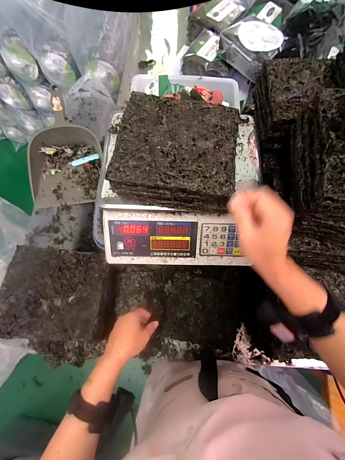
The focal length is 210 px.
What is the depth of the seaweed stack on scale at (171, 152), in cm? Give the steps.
Opposite edges: (107, 166), (234, 189)
True size ≈ 23.3 cm
Size in pixels = √((234 - 107)² + (189 - 166)²) = 129 px
Depth = focal length × true size / size in pixels = 210 × 23.3 / 129 = 37.9 cm
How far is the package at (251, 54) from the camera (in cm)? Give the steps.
Opposite edges: (270, 24), (235, 70)
True size ≈ 20.1 cm
Size in pixels = √((270 - 235)² + (70 - 24)²) = 58 px
Depth = focal length × true size / size in pixels = 210 × 20.1 / 58 = 72.8 cm
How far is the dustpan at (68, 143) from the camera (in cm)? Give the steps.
Opposite edges: (55, 86), (55, 207)
True size ≈ 35.8 cm
Size in pixels = 207 - 86 = 121 px
Depth = focal length × true size / size in pixels = 210 × 35.8 / 121 = 62.1 cm
